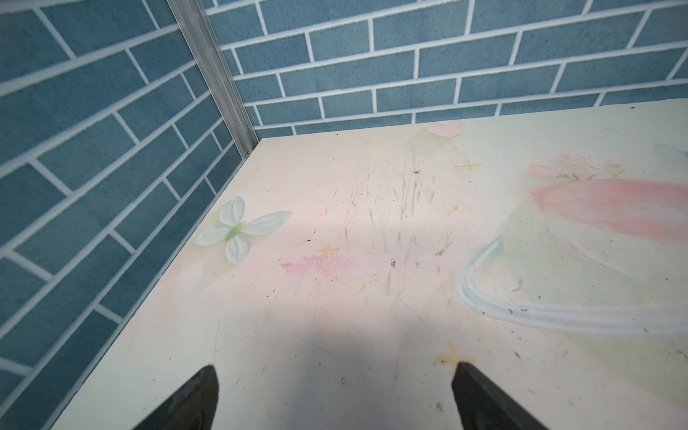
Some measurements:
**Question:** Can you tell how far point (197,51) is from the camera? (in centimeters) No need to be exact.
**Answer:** 37

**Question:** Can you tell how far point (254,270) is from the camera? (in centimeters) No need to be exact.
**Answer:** 25

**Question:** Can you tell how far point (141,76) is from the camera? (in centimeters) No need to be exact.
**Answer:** 31

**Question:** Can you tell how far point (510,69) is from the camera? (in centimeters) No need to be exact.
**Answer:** 33

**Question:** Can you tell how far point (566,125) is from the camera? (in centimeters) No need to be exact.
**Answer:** 31

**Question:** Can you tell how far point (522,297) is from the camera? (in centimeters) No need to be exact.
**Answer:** 18

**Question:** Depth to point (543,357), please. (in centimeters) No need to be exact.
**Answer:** 15

